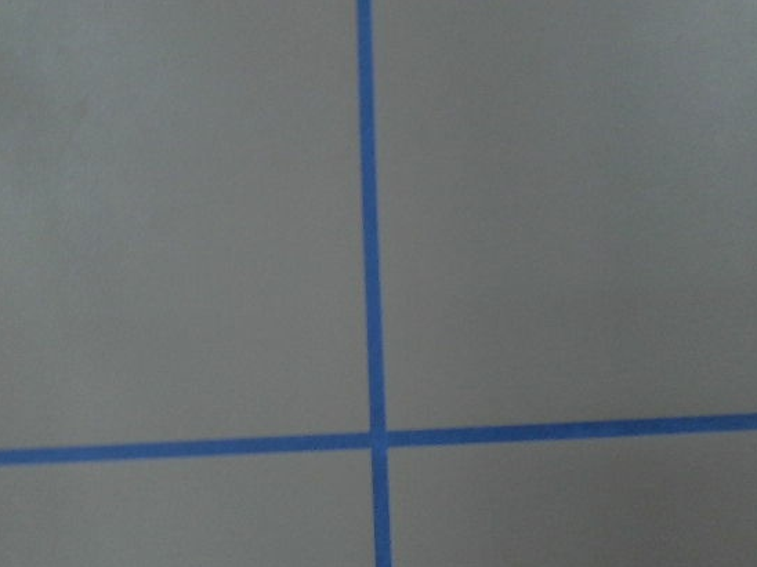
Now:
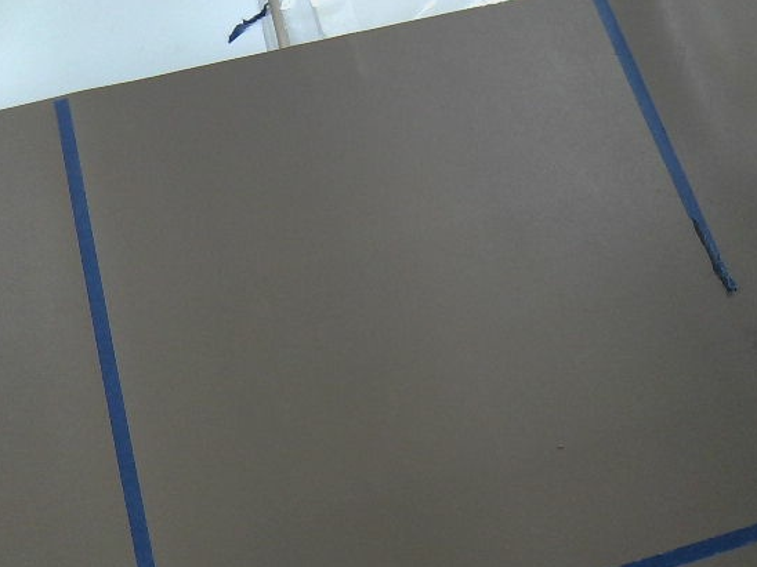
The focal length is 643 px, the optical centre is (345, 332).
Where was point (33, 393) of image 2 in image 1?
[291, 139]
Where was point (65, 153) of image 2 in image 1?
out of view
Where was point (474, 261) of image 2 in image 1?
[750, 84]
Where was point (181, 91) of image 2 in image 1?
out of view
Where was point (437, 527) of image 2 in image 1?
[656, 335]
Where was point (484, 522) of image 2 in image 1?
[705, 339]
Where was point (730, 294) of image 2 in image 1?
out of view
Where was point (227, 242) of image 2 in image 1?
[495, 24]
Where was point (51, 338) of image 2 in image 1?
[313, 90]
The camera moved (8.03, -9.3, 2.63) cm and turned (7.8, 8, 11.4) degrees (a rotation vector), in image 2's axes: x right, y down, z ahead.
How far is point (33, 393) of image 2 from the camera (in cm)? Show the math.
Match in image 1: (291, 139)
Lens distortion: small
With the camera's turn undone = (291, 139) rotated by (-7.8, -8, -11.4) degrees = (174, 250)
Disparity in y = 250 - 393 = -143 px
Pixels from centre = 250 - 332 = -82 px
Depth = (focal length · move down - pixels from centre · move ahead) / disparity = (643 · (-9.3) - (-82) · 2.63) / (-143) = (-5979.9 - (-215.66)) / (-143) = -5764.24 / (-143) = 40.3 cm
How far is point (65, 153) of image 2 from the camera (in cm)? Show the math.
Match in image 1: out of view, so can't triangulate
Depth by eye ≈ 44.2 cm
